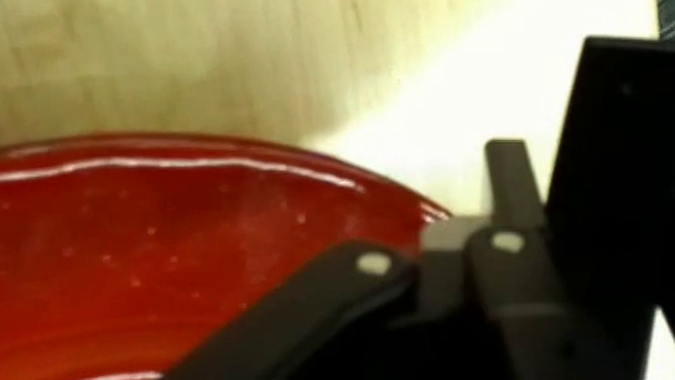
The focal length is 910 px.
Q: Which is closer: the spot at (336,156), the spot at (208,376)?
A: The spot at (208,376).
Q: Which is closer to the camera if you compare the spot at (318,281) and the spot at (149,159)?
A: The spot at (318,281).
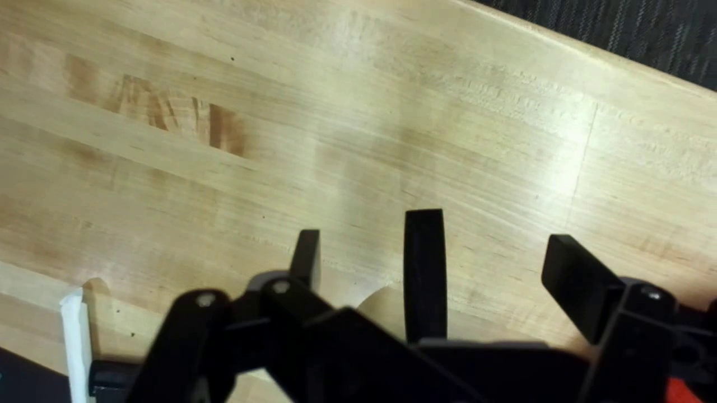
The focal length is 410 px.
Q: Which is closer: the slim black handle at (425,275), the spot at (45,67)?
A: The slim black handle at (425,275).
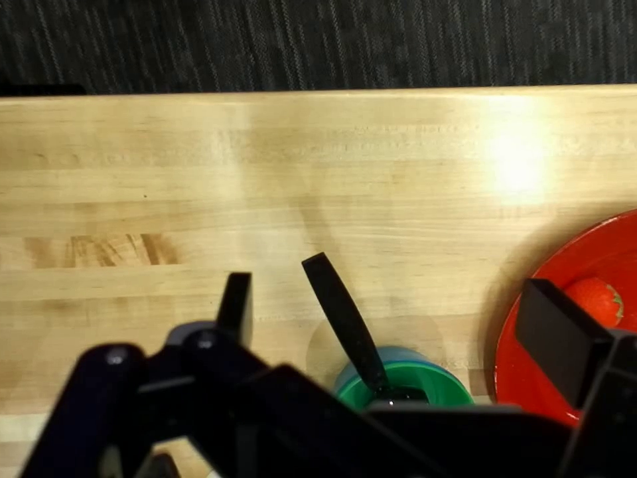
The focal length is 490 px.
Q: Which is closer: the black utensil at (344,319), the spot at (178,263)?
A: The black utensil at (344,319).
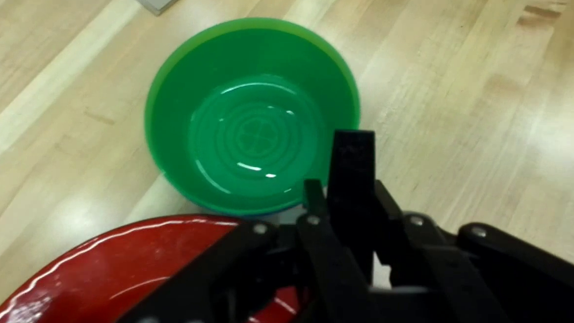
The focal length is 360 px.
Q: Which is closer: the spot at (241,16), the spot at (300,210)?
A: The spot at (300,210).
